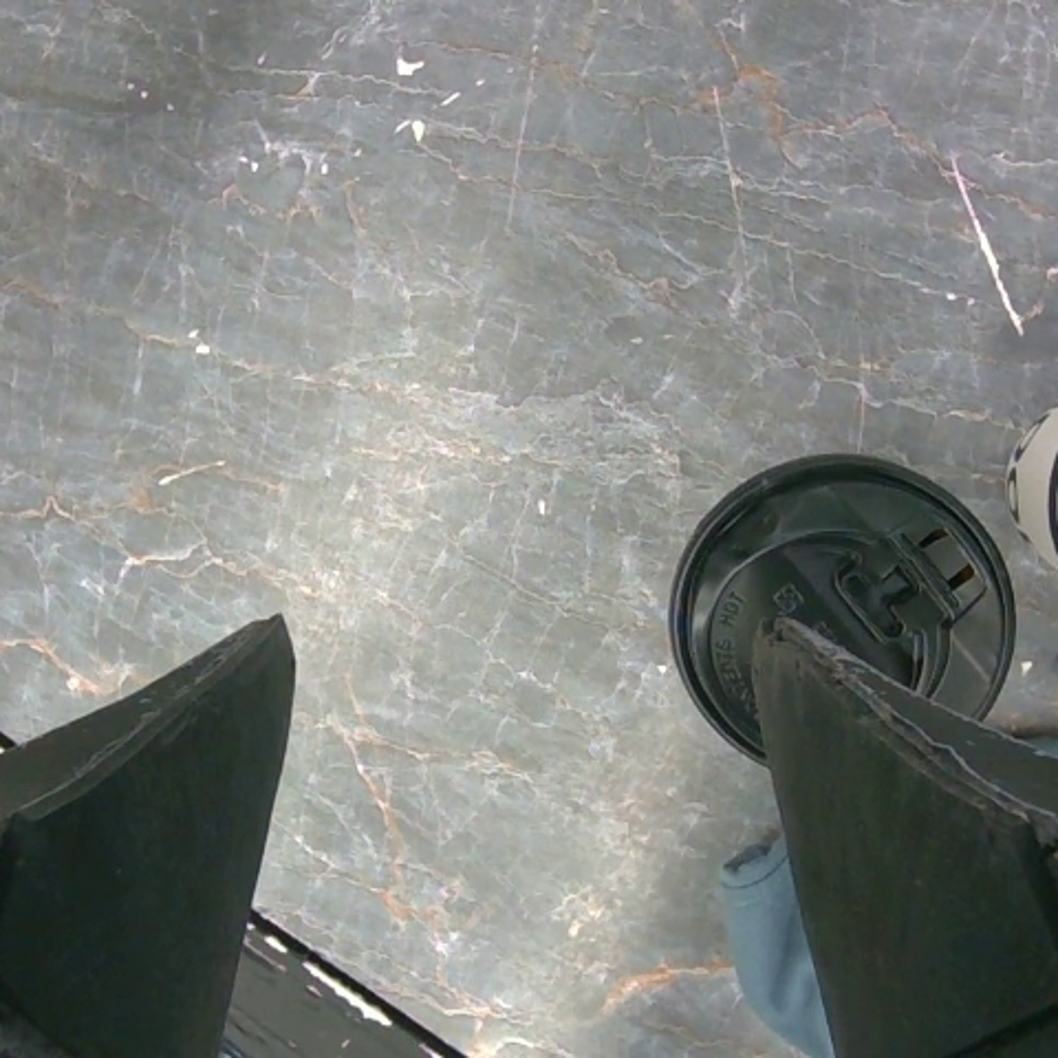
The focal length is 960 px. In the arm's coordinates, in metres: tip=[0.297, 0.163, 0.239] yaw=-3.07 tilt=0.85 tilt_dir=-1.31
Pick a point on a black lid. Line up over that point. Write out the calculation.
Black lid: pixel (836, 545)
Spot straight below the gripper: (647, 542)
Offset right in the picture ~ 0.059 m
Offset up in the picture ~ 0.009 m
Picture right, in the arm's axes = (cos(yaw), sin(yaw)) = (cos(-3.07), sin(-3.07)) = (-0.997, -0.072)
Picture up, in the arm's axes = (-sin(yaw), cos(yaw)) = (0.072, -0.997)
Move = offset right * picture right + offset up * picture up = 0.059 * (-0.997, -0.072) + 0.009 * (0.072, -0.997) = (-0.058, -0.013) m
New position = tip + move = (0.297, 0.163) + (-0.058, -0.013) = (0.239, 0.150) m
Distance to move = sqrt((-0.058)**2 + (-0.013)**2) = 0.059 m
Lined up already (within 0.02 m)? 0.059 >= 0.02, so no
